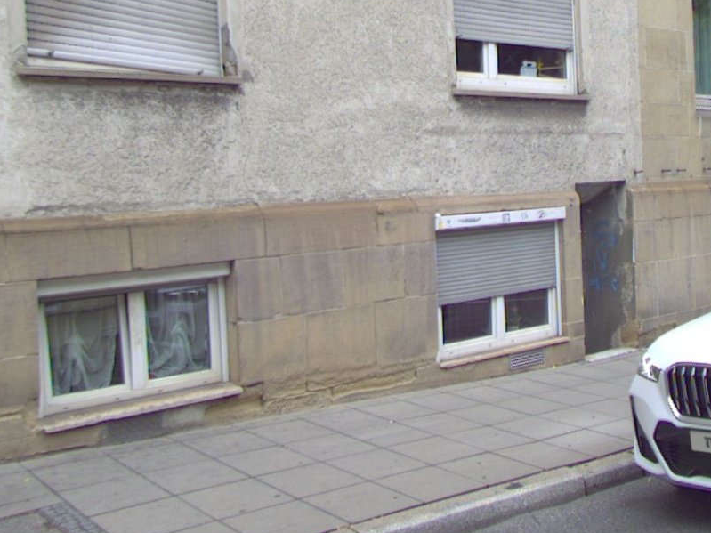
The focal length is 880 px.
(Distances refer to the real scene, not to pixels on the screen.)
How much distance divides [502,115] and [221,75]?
3.05 meters

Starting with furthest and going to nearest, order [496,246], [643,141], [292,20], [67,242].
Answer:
1. [643,141]
2. [496,246]
3. [292,20]
4. [67,242]

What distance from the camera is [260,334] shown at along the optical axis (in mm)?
6880

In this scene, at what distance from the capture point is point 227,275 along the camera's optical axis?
6.89 m

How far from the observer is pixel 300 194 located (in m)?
7.13

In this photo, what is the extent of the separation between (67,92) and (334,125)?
7.25ft

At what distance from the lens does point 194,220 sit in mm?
6499

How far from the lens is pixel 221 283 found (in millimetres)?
6917

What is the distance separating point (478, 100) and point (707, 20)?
203 inches

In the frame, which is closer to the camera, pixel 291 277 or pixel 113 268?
pixel 113 268

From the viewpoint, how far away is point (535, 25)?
8.86m

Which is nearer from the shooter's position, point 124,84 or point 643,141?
point 124,84

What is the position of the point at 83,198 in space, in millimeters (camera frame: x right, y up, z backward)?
(-1847, 450, -6104)

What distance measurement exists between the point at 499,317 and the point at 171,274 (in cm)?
346

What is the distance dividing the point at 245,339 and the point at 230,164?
4.23ft

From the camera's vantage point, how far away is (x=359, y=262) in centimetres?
739

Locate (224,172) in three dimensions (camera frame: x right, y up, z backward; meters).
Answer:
(-0.99, 0.69, -6.72)

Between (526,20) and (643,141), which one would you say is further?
(643,141)

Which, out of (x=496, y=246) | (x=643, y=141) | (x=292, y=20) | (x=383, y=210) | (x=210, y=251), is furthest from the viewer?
(x=643, y=141)

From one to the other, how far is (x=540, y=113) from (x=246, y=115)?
11.0ft

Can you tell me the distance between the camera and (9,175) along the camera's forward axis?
19.2 ft

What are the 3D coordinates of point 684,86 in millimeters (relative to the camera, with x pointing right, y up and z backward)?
(3964, 2071, -10314)

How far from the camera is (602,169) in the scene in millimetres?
9406
